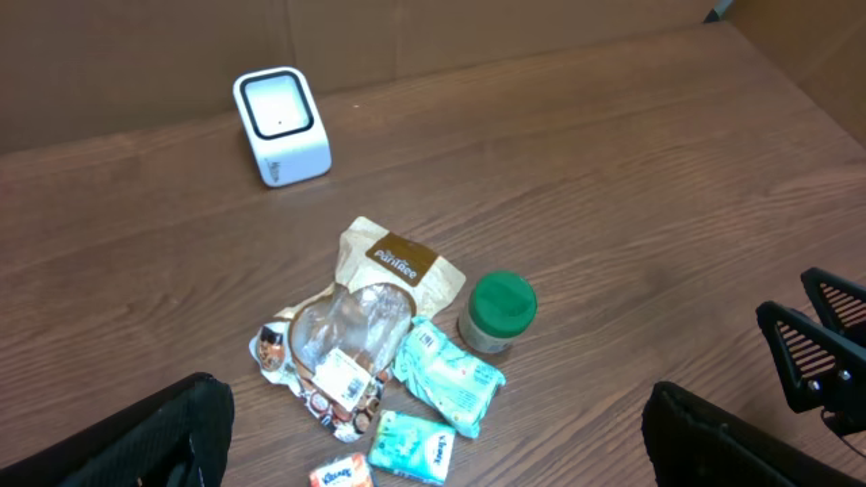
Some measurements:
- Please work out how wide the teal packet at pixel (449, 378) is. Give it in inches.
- 2.6 in.
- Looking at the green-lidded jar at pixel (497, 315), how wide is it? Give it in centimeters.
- 6.2 cm.
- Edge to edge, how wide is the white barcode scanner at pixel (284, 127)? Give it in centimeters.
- 8.6 cm.
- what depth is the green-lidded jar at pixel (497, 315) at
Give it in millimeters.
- 433 mm.
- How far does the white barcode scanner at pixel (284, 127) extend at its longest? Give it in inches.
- 5.5 in.
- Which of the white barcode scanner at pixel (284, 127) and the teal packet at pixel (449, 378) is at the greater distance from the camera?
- The white barcode scanner.
